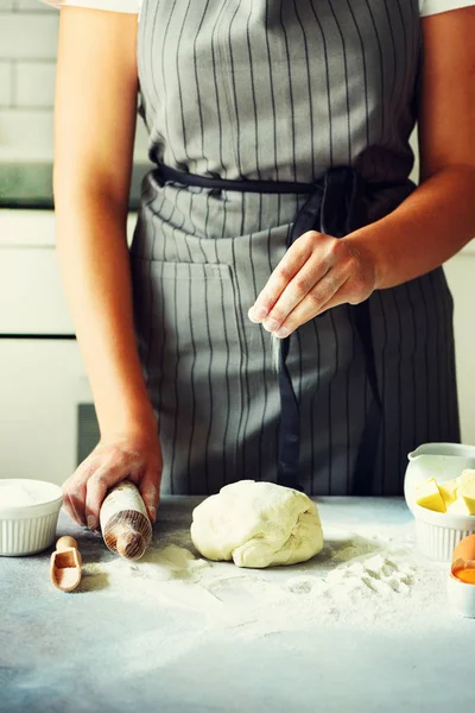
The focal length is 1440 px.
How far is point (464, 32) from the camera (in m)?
1.676
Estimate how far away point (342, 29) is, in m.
1.640
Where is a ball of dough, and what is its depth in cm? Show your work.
Pixel: (257, 525)
Edges: (192, 523), (321, 528)
Span in the image = √((321 − 192)² + (528 − 523)²) = 129 px
Real span ≈ 12.6 cm
Distance from the camera = focal length × real span ÷ span in the image = 1440 × 12.6 ÷ 129 = 140.7 cm
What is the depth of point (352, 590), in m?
1.335
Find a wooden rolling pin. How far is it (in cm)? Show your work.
Pixel: (125, 522)
Edges: (120, 483), (131, 559)
Span in the image = √((131 − 120)² + (559 − 483)²) = 77 px
Real span ≈ 7.5 cm
Distance from the camera = focal length × real span ÷ span in the image = 1440 × 7.5 ÷ 77 = 140.3 cm
